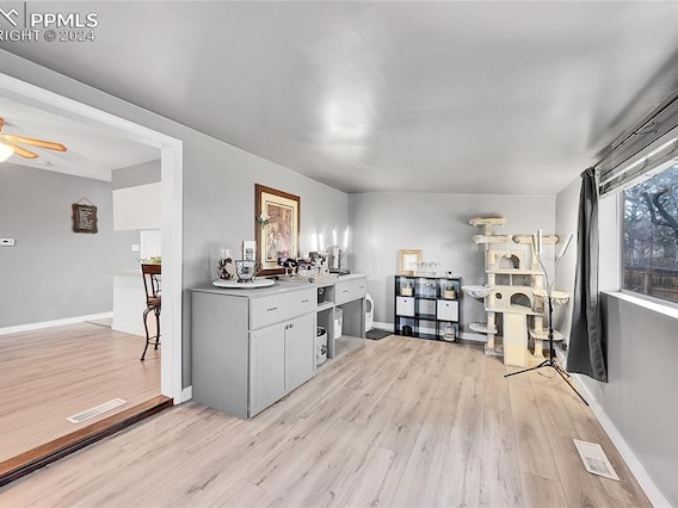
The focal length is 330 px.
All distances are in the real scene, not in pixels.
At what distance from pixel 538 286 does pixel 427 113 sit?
119 inches

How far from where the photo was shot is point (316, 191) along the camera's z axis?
461 centimetres

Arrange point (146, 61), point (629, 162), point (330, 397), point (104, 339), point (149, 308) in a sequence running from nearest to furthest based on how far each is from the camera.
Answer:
1. point (146, 61)
2. point (629, 162)
3. point (330, 397)
4. point (149, 308)
5. point (104, 339)

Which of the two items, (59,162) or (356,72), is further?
(59,162)

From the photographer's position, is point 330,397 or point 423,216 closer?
point 330,397

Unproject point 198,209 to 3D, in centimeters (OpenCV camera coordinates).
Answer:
(-119, -38, 275)

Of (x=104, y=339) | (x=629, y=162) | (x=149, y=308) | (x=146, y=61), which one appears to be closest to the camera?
(x=146, y=61)

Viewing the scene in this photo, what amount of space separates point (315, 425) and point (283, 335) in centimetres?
74

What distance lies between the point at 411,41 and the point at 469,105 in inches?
31.2

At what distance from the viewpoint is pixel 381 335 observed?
16.2ft

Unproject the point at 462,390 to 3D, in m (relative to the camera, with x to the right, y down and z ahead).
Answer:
(1.14, 1.26, 3.07)

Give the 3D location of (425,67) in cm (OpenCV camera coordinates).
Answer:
(43, -93, 164)

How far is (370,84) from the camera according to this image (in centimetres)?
181

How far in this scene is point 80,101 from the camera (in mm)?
1903

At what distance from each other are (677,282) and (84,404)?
13.2 ft

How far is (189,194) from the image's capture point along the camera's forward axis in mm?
2654

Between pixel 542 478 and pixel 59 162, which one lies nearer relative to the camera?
pixel 542 478

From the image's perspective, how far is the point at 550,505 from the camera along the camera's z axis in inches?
66.7

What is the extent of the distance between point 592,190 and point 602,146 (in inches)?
13.8

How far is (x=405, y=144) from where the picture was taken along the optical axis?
2.85 meters

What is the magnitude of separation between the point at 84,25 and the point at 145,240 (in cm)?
391

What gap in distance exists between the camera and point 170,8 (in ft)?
4.12

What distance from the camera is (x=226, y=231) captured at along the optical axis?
304 centimetres
